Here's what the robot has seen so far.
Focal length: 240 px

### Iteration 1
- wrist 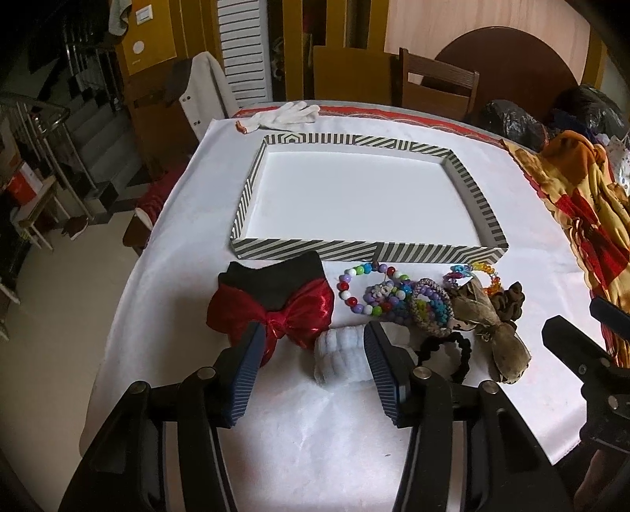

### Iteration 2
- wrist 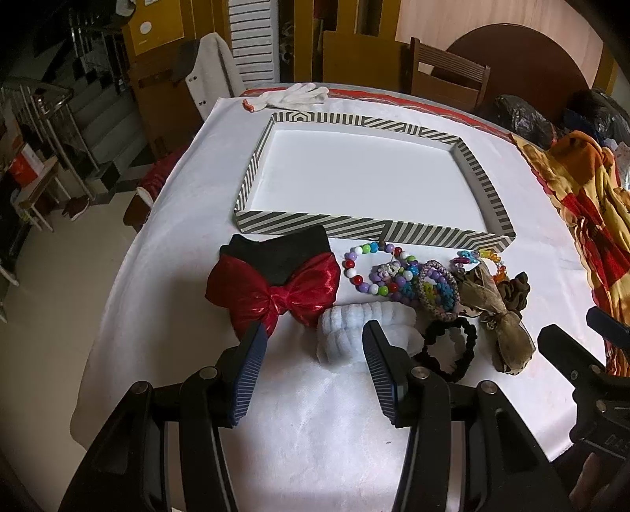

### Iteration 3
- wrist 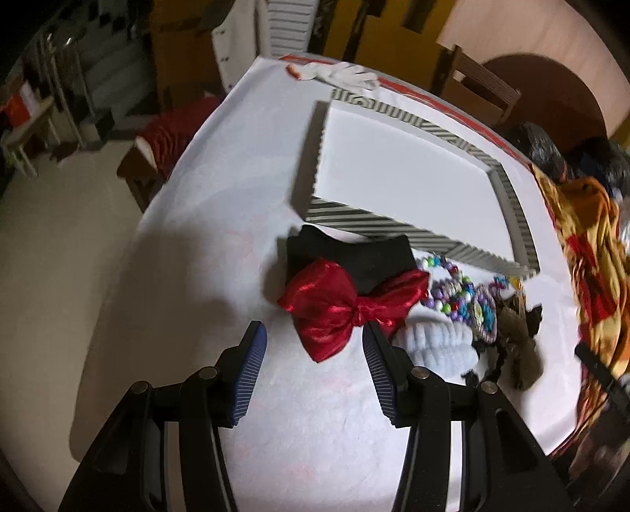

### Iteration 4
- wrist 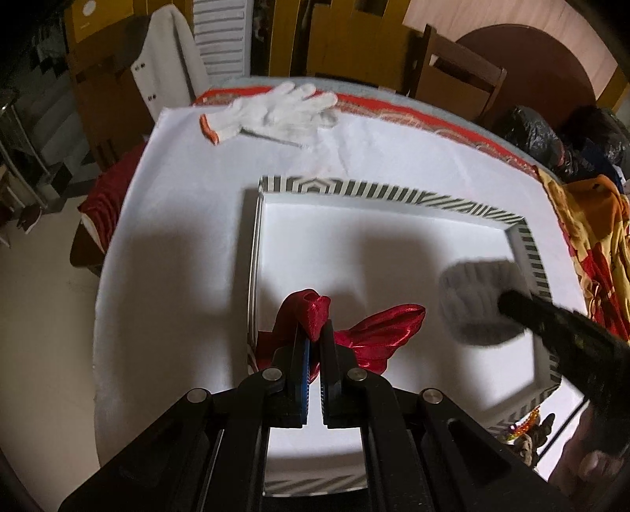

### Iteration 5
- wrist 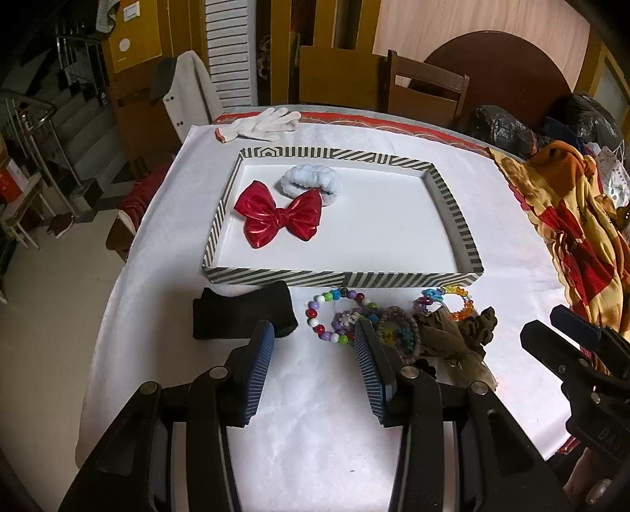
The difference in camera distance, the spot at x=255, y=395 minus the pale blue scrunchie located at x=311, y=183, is -23.0 cm.
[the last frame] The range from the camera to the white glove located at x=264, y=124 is 44.5 cm.
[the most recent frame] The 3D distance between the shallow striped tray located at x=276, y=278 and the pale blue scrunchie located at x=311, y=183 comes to 13.9 cm.
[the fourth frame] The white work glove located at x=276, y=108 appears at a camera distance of 26.4 cm.
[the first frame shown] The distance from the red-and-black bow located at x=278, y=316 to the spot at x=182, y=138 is 101.9 cm.
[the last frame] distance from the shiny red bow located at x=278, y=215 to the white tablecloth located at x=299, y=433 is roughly 24.2 cm
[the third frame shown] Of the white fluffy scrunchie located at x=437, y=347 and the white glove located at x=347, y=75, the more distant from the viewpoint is the white glove.
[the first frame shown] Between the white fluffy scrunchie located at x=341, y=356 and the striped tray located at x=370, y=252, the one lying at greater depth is the striped tray.
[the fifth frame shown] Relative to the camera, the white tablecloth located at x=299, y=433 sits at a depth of 18.3 cm.
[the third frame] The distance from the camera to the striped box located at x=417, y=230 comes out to 20.1 cm.
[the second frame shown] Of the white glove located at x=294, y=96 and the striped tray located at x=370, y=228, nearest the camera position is the striped tray.
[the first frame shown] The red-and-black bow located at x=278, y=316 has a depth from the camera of 19.7 cm.
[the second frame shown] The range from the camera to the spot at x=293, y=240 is 20.2 cm.
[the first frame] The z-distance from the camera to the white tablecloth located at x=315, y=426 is 17.0 cm.
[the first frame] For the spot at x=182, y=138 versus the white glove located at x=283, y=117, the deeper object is the spot at x=182, y=138.
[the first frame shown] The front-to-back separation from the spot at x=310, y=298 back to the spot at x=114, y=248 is 101.5 cm.
